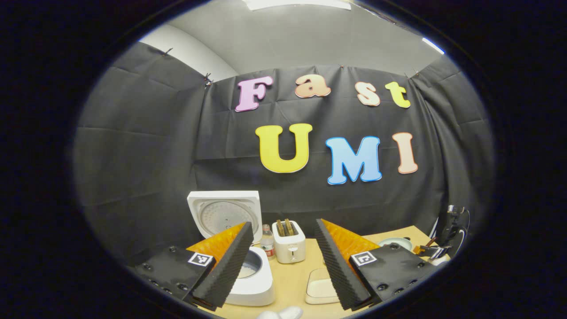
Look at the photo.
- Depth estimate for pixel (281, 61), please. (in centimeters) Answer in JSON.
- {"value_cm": 197}
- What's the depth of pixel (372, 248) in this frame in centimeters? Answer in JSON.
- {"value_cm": 7}
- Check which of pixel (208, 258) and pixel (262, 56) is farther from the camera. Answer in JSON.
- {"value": "pixel (262, 56)"}
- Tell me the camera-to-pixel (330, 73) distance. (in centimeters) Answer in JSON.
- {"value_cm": 86}
